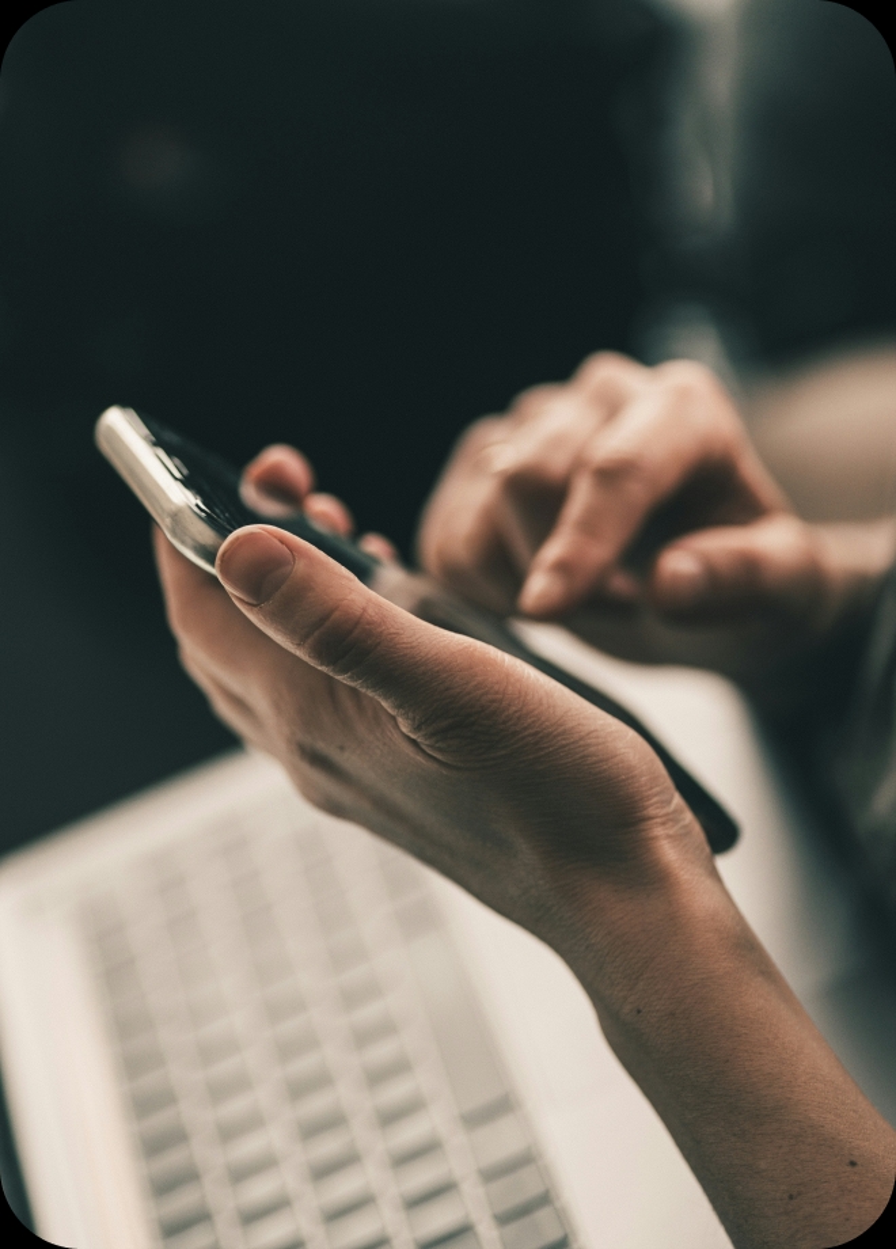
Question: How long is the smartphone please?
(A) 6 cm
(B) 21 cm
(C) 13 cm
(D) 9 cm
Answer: C

